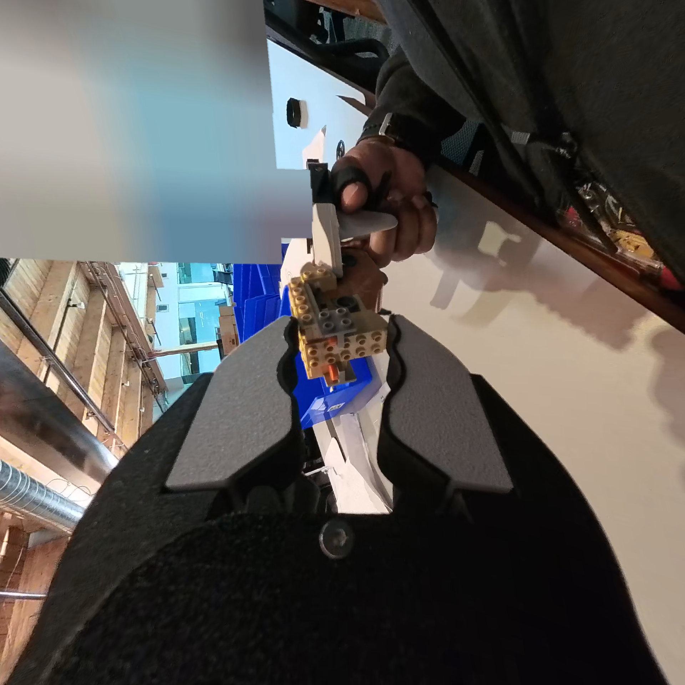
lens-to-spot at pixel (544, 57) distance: 10.1 centimeters.
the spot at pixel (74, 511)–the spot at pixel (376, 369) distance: 425.9 centimeters.
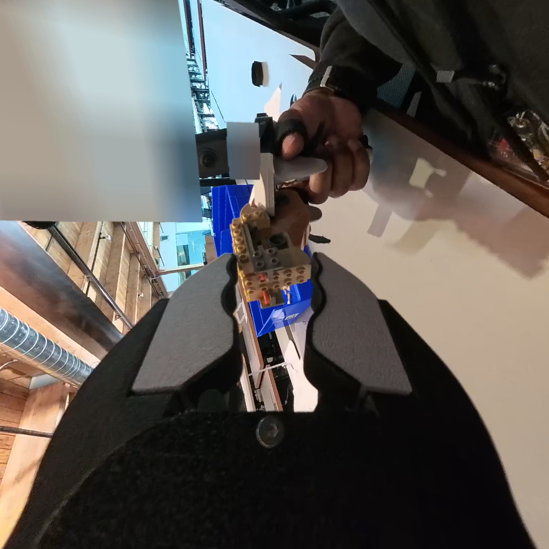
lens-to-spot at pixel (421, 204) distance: 22.2 centimeters.
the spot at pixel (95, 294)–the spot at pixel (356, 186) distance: 603.3 centimeters.
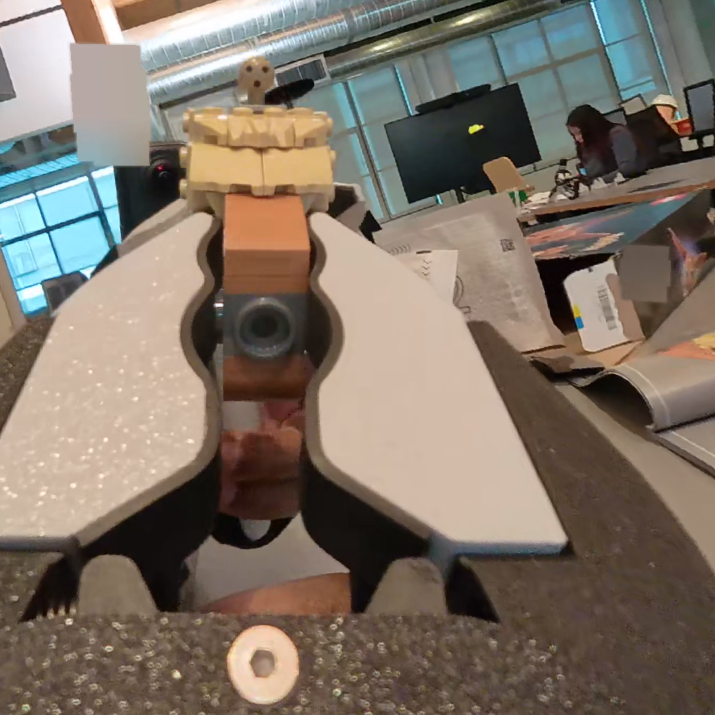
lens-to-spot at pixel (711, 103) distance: 368.4 centimeters.
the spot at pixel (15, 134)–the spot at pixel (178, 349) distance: 486.9 centimeters.
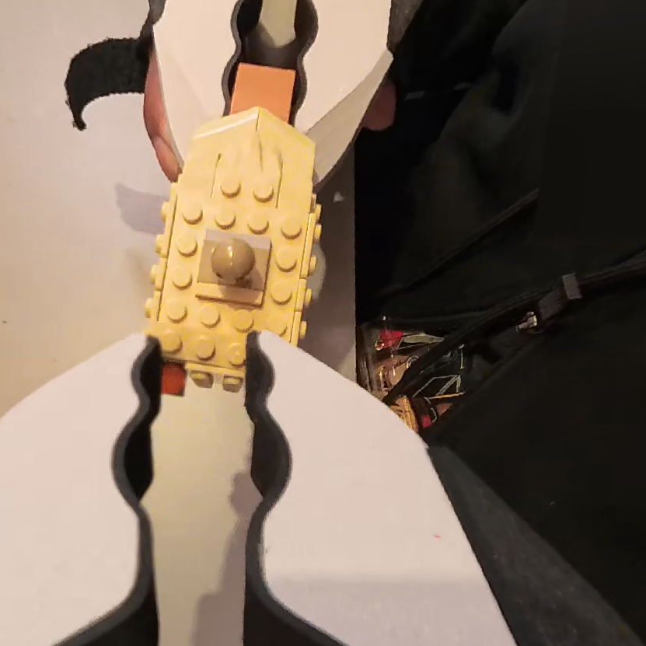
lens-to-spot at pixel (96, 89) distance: 23.8 centimeters.
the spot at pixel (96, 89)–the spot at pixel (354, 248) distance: 14.2 centimeters.
